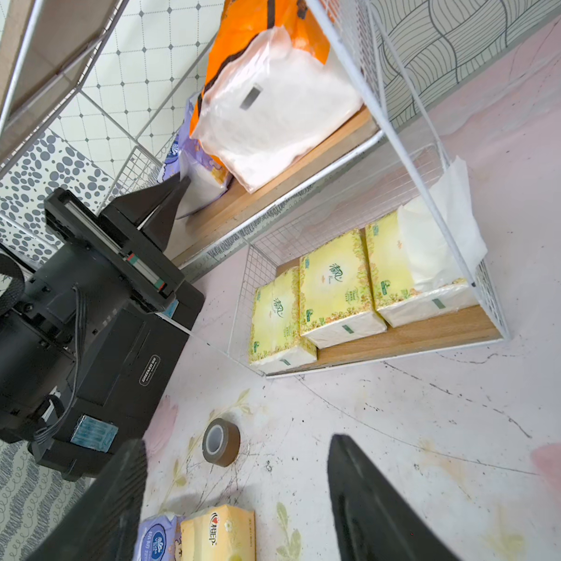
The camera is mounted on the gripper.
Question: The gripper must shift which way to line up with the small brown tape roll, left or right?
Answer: left

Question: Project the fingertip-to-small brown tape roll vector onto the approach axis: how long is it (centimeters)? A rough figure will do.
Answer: 24

